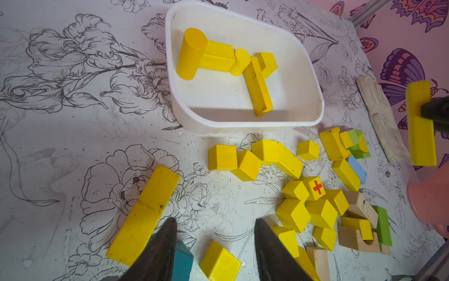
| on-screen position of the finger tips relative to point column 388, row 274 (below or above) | Above. |
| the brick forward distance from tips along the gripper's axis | 0.202 m. |
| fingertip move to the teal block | Left 0.032 m, down 0.077 m, forward 0.020 m. |
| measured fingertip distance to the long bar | 0.224 m. |
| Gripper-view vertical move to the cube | Up. |
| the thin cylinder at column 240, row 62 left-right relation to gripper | Right. |
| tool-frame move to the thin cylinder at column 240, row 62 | Right 0.037 m, up 0.075 m, forward 0.218 m. |
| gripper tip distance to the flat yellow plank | 0.104 m. |
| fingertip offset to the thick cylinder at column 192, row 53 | Left 0.031 m, up 0.087 m, forward 0.157 m. |
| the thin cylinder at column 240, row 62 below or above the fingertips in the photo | Above. |
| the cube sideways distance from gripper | Right 0.091 m. |
